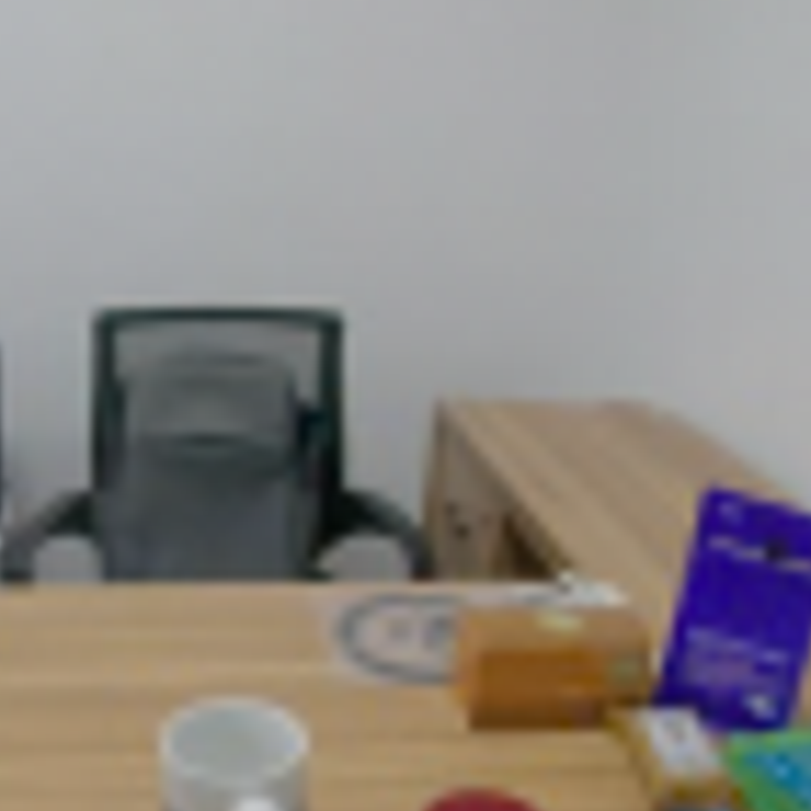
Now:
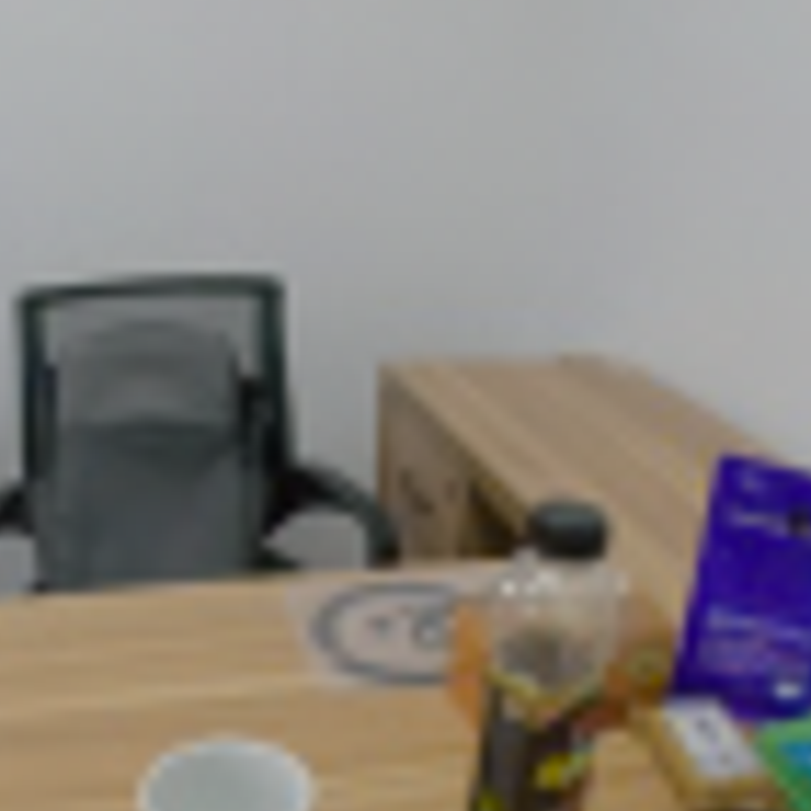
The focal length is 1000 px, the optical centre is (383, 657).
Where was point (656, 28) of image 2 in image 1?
[708, 89]
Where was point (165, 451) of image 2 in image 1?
[223, 468]
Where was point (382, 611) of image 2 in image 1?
[400, 616]
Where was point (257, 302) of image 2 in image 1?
[319, 335]
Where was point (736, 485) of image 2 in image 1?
[718, 514]
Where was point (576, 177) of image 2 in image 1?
[630, 229]
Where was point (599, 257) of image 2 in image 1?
[648, 307]
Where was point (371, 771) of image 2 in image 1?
[373, 748]
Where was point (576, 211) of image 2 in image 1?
[629, 262]
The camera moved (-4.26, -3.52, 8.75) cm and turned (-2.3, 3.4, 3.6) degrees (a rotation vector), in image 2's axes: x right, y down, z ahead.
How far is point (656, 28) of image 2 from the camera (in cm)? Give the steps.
Same point in image 1: (708, 89)
Lens distortion: too large to triangulate
Depth by eye ≈ 142.5 cm
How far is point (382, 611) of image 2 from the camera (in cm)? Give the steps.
Same point in image 1: (400, 616)
Lens distortion: small
Corrected for the turn = (400, 616) rotated by (2.3, -3.4, -3.6) degrees = (337, 577)
Disparity in x = 337 - 382 = -45 px
Pixels from centre = 337 - 383 = -46 px
Depth = (focal length × move right - pixels from centre × move ahead) / disparity = (1000 × (-4.26) - (-46) × 8.75) / (-45) = (-4260 - (-402.5)) / (-45) = -3857.5 / (-45) = 85.7 cm
